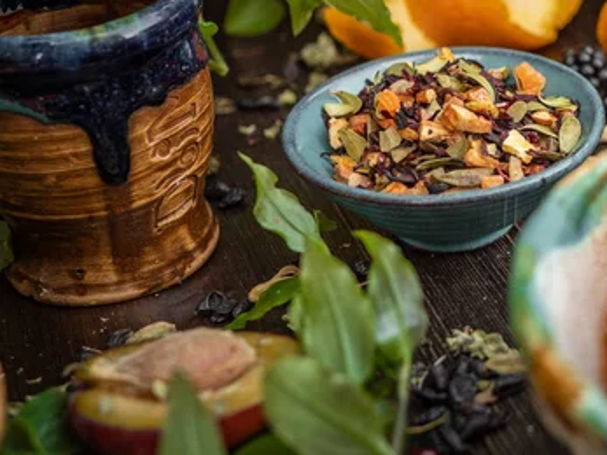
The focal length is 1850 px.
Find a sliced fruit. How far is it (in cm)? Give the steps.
Position in the image: (144, 380)
Edges: (70, 417), (298, 350)
Span in the image = √((298 - 70)² + (417 - 350)²) = 238 px
Real span ≈ 4.7 cm
Depth = focal length · real span / span in the image = 1850 · 4.7 / 238 = 36.5 cm
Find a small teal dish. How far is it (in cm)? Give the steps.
Position in the image: (443, 209)
Edges: (296, 170), (597, 146)
Span in the image = √((597 - 296)² + (170 - 146)²) = 302 px
Real span ≈ 7.0 cm
Depth = focal length · real span / span in the image = 1850 · 7.0 / 302 = 42.9 cm
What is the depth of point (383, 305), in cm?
36.8
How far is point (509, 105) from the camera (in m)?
0.450
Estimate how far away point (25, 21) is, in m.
0.432
